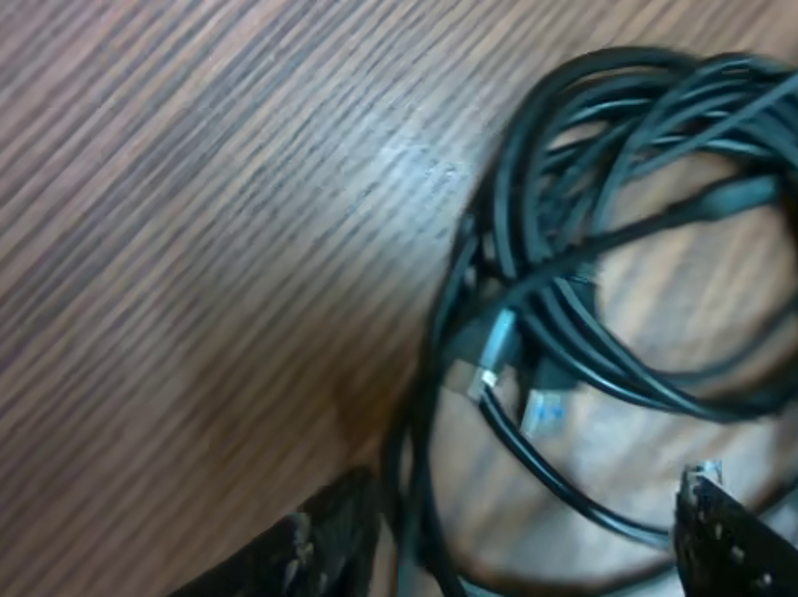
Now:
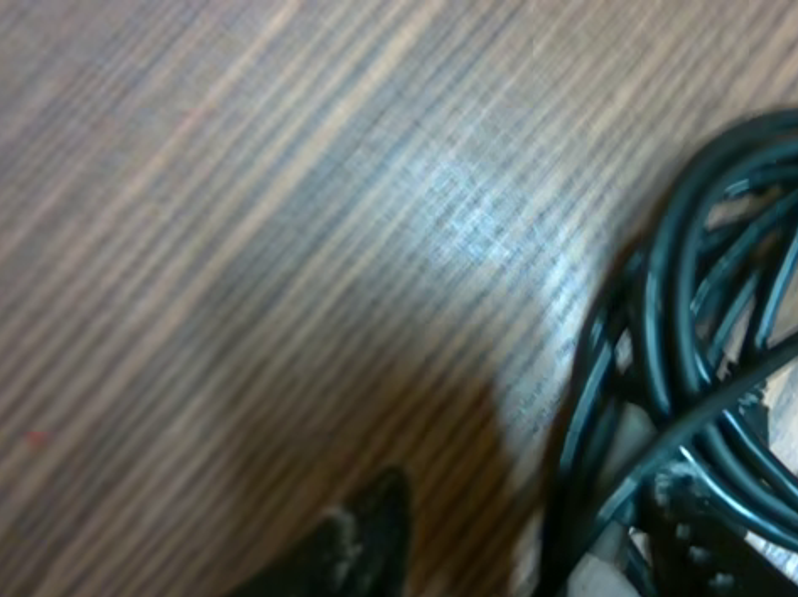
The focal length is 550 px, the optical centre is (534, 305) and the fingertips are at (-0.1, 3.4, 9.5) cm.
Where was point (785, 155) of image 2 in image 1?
[623, 87]
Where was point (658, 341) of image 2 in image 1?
[508, 222]
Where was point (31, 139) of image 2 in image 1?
out of view
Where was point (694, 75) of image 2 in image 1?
[562, 15]
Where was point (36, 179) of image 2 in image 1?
out of view
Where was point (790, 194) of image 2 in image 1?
[630, 120]
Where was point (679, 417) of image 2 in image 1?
[520, 280]
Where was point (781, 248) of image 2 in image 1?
[613, 159]
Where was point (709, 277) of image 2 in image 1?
[561, 182]
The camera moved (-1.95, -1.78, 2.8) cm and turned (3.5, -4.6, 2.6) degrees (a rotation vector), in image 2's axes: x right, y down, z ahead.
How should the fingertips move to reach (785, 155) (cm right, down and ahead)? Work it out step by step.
Same point in image 1: (623, 87)
Lens distortion: small
Without the rotation = (623, 87) rotated by (-3.5, 4.6, -2.6) degrees = (657, 117)
Shift in x = 657 - 785 = -128 px
Pixels from centre = 657 - 534 = 123 px
Depth = (focal length * move right - pixels from centre * move ahead) / shift = (550 * (-1.95) - 123 * 2.8) / (-128) = (-1072.5 - 344.4) / (-128) = -1416.9 / (-128) = 11.1 cm
Right of the camera = (x - centre x) * depth / focal length = (785 - 534) * 11.1 / 550 = 5.1 cm
Down from the camera = (y - centre y) * depth / focal length = (155 - 305) * 11.1 / 550 = -3.0 cm
From the fingertips = (right, down, depth) - fingertips = (5.1, -3.0, 11.1) - (-0.1, 3.4, 9.5) = (5.2, -6.4, 1.6) cm
If I closed now, would that point be between the fingertips? no
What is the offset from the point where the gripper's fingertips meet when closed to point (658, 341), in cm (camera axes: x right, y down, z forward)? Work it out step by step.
Same point in image 1: (508, 222)
Lens distortion: small
Without the rotation = (508, 222) rotated by (-3.5, 4.6, -2.6) degrees = (549, 256)
Shift in x = 549 - 658 = -109 px
Pixels from centre = 549 - 534 = 15 px
Depth = (focal length * move right - pixels from centre * move ahead) / shift = (550 * (-1.95) - 15 * 2.8) / (-109) = (-1072.5 - 42) / (-109) = -1114.5 / (-109) = 10.2 cm
Right of the camera = (x - centre x) * depth / focal length = (658 - 534) * 10.2 / 550 = 2.3 cm
Down from the camera = (y - centre y) * depth / focal length = (341 - 305) * 10.2 / 550 = 0.7 cm
From the fingertips = (right, down, depth) - fingertips = (2.3, 0.7, 10.2) - (-0.1, 3.4, 9.5) = (2.4, -2.7, 0.7) cm
If I closed now, would that point be between the fingertips? no
